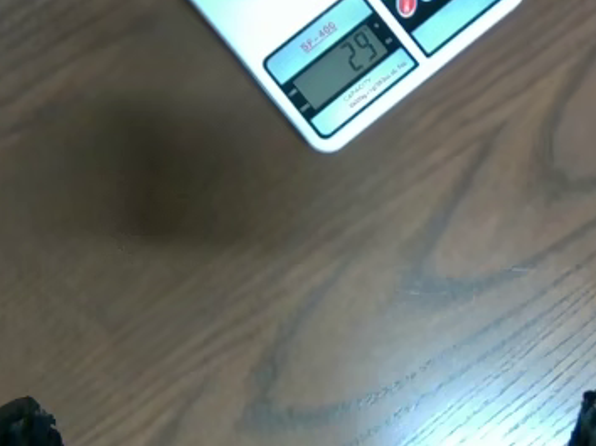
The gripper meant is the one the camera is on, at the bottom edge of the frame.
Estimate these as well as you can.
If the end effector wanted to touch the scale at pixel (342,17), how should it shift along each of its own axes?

1.5 cm to the right; 5.2 cm up; 25.0 cm forward

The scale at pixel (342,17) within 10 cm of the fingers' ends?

nope

